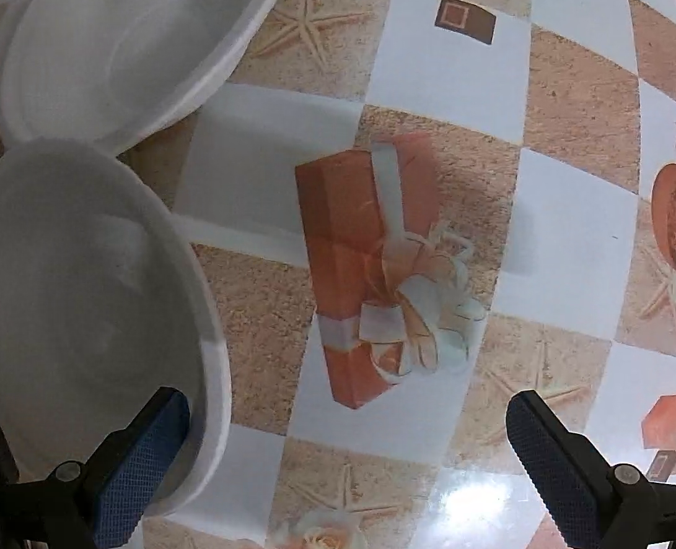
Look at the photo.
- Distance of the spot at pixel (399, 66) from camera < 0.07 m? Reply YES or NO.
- NO
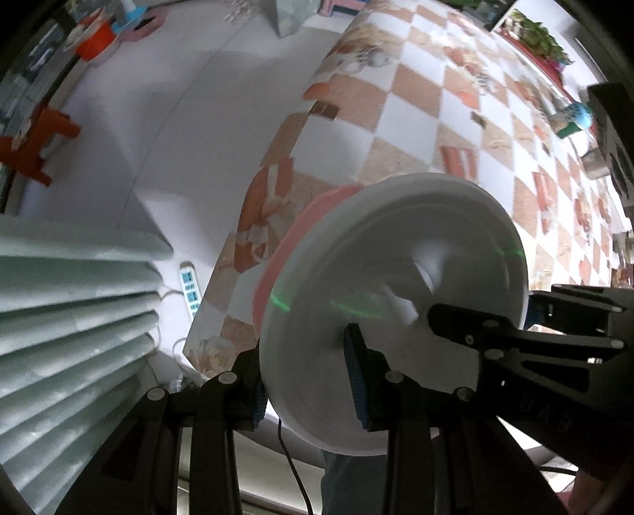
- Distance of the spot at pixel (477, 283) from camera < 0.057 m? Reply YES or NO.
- NO
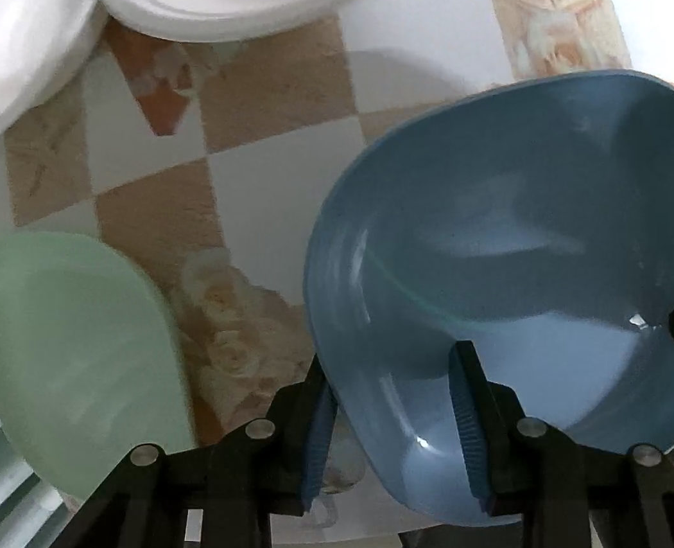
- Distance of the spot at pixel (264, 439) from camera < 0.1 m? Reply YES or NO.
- YES
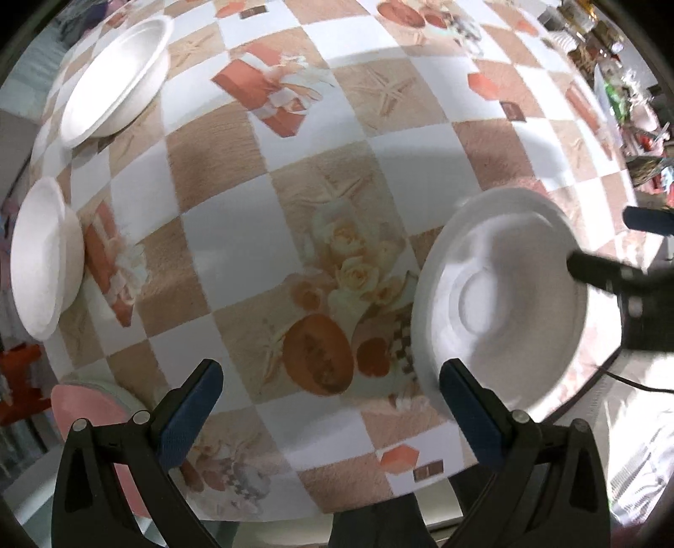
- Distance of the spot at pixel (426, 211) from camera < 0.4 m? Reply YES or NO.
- YES
